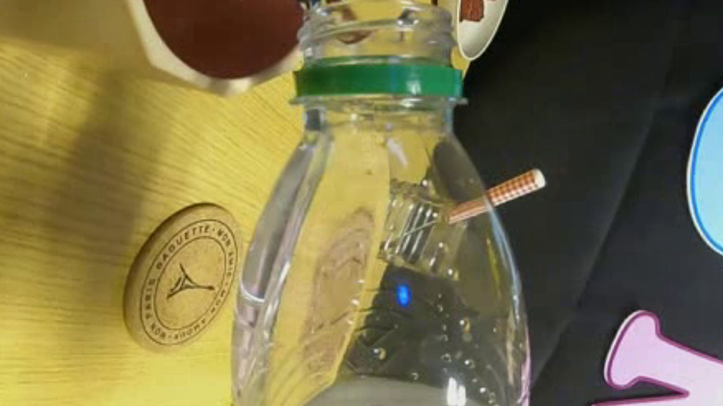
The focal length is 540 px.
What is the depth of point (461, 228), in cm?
9.4
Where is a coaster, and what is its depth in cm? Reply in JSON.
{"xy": [180, 283], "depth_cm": 27.6}
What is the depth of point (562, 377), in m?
0.646
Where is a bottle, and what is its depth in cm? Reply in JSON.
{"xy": [378, 299], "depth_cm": 9.2}
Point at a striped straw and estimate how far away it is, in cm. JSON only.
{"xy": [466, 212], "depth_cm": 9.5}
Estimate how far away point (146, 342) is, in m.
0.263
